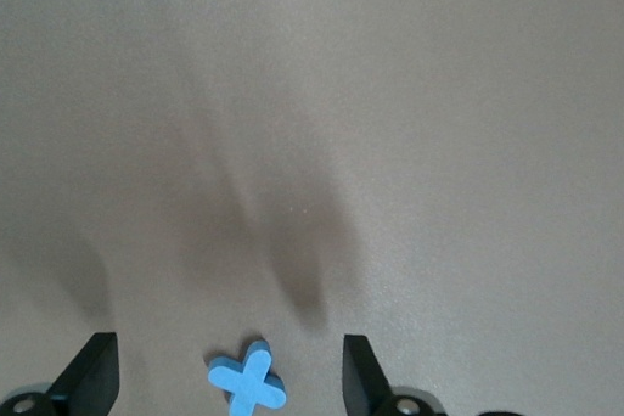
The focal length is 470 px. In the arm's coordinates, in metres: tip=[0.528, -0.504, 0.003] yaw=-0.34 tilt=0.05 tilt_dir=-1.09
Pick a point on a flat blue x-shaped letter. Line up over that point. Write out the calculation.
Flat blue x-shaped letter: at (248, 381)
Spot straight below the gripper: (229, 364)
Error right in the image: about 0.006 m
Error up in the image: about -0.006 m
Image right, in the arm's axes = (cos(yaw), sin(yaw)) = (cos(-0.34), sin(-0.34)) = (0.943, -0.333)
Image up, in the arm's axes = (-sin(yaw), cos(yaw)) = (0.333, 0.943)
Move = error right * image right + error up * image up = 0.006 * (0.943, -0.333) + (-0.006) * (0.333, 0.943) = (0.004, -0.008) m
Goal = tip + move = (0.528, -0.504) + (0.004, -0.008) = (0.532, -0.512) m
Length of the move = sqrt(0.004^2 + (-0.008)^2) = 0.009 m
Already lined up (within 0.02 m)? 0.009 < 0.02, so yes
